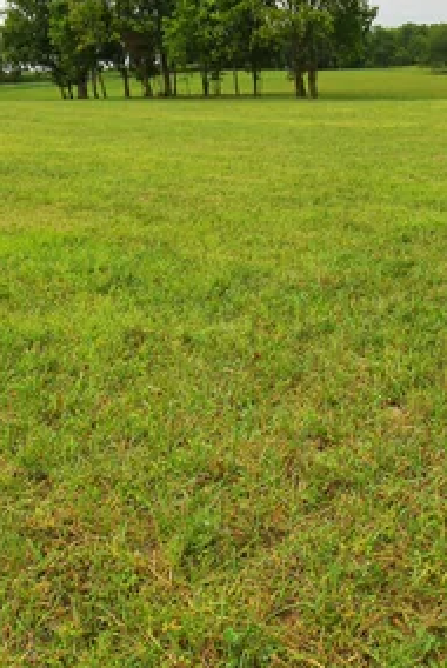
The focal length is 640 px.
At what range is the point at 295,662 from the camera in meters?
2.12

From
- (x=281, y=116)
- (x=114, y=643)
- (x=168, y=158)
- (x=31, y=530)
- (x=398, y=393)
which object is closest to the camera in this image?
(x=114, y=643)

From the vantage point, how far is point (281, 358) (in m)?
4.01

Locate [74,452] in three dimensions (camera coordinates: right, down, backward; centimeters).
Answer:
(-71, 56, -316)

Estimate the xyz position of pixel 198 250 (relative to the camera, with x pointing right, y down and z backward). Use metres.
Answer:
(-0.24, -0.83, -6.22)

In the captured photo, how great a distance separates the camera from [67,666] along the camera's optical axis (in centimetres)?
212

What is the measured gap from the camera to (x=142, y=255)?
610 cm

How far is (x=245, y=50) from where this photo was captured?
3903 centimetres

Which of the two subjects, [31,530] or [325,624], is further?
[31,530]

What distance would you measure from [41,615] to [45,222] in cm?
585

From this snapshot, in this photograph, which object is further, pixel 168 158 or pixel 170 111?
pixel 170 111

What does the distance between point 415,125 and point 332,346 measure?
636 inches

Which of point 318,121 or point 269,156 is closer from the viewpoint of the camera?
point 269,156

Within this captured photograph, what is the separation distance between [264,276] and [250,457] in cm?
265

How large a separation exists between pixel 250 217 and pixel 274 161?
16.2 feet

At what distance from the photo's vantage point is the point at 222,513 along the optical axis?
274 cm

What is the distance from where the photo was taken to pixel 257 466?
3006 millimetres

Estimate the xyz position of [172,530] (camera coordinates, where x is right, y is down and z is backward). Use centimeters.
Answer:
(-20, 78, -266)

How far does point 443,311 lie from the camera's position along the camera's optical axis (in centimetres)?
464

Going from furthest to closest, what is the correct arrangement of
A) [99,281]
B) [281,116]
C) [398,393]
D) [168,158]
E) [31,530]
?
[281,116] > [168,158] > [99,281] > [398,393] > [31,530]

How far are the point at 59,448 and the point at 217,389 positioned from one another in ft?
3.07

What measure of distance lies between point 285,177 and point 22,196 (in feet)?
13.3

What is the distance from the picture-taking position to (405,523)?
2.65 m
